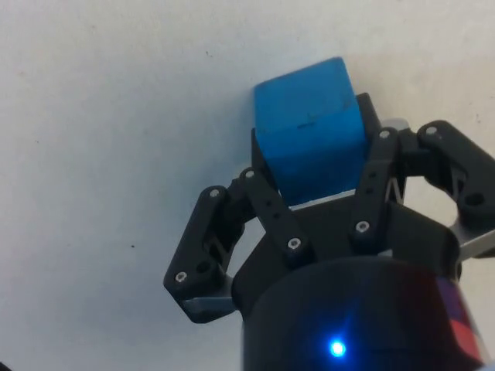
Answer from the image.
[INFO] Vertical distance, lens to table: 23.2 centimetres.
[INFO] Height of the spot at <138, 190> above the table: 0.0 centimetres.
